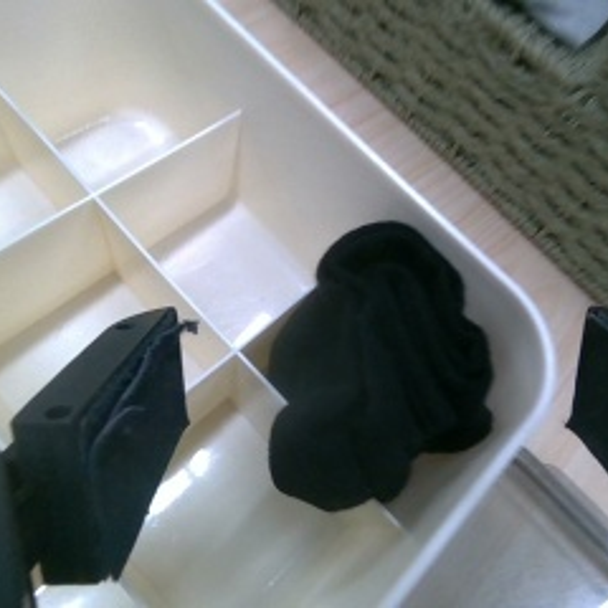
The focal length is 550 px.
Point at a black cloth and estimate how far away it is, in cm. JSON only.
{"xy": [381, 371], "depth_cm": 13.3}
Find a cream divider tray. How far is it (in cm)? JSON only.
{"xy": [49, 145], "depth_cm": 16.6}
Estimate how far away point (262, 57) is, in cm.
16.1
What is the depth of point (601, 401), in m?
0.090
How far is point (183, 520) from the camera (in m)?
0.175
